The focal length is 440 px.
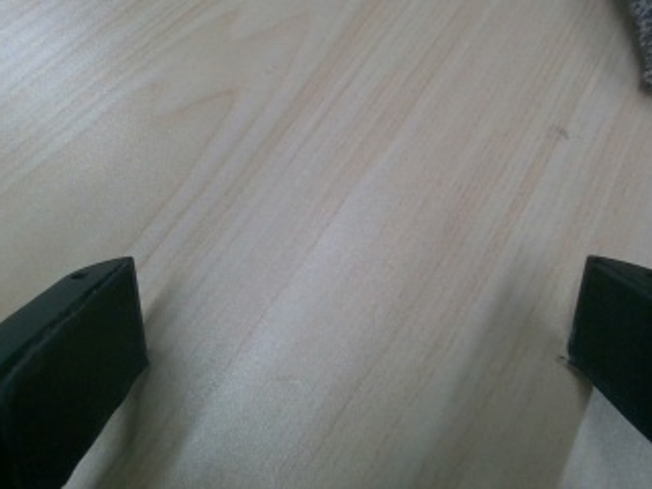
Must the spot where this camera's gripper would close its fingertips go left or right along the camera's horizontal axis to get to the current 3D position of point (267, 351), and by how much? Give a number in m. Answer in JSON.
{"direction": "left", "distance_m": 0.019}

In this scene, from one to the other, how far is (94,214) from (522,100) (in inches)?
5.04

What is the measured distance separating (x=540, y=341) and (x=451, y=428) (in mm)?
30

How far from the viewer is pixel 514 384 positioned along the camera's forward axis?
0.100m

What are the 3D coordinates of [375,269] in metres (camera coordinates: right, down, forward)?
(0.012, 0.006, 0.110)

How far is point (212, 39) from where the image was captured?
14.4cm

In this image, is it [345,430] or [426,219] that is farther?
[426,219]

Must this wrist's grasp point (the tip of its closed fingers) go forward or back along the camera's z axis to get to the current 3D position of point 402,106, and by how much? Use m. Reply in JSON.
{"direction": "forward", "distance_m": 0.020}

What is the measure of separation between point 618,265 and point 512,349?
0.104 ft

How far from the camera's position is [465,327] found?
10.5 centimetres

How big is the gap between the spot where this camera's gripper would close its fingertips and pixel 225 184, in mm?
41

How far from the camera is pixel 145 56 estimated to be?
0.139m

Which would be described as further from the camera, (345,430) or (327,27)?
(327,27)

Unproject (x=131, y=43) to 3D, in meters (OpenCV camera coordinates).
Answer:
(-0.064, -0.066, 0.142)

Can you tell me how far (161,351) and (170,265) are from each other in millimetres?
21

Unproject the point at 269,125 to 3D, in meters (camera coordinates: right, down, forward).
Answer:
(-0.017, -0.035, 0.129)

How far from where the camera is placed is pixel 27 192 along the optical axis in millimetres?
115

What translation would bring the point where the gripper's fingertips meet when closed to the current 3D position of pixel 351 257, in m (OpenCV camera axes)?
(0.000, -0.004, -0.003)

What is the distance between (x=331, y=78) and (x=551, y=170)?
70mm

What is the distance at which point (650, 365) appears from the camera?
7.1 cm

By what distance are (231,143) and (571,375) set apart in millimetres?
104

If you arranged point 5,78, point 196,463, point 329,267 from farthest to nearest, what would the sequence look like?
point 5,78 → point 329,267 → point 196,463

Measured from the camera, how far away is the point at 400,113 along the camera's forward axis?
0.436 ft

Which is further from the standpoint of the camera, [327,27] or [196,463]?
[327,27]

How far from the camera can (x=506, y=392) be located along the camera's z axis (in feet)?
0.324

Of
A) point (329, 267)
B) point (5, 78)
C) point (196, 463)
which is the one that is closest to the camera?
point (196, 463)

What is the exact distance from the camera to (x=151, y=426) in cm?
9.2
